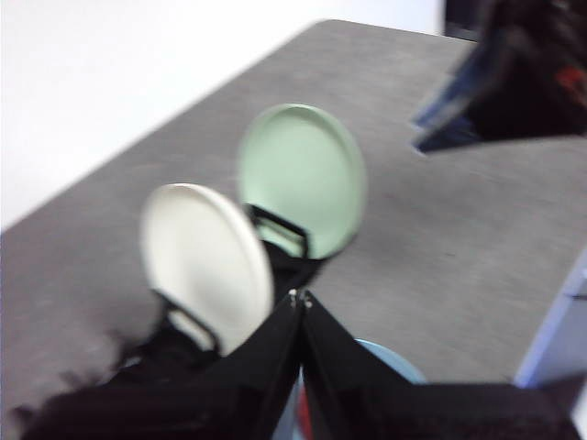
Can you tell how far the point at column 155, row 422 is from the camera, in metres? about 0.052 m
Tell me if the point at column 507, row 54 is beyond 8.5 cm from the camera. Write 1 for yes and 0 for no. 1
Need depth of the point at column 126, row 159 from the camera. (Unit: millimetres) about 828 mm
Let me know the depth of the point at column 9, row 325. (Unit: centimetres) about 58.8 cm
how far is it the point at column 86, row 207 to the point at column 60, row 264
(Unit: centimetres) about 12.7 cm
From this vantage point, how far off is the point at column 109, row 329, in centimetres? about 55.6 cm
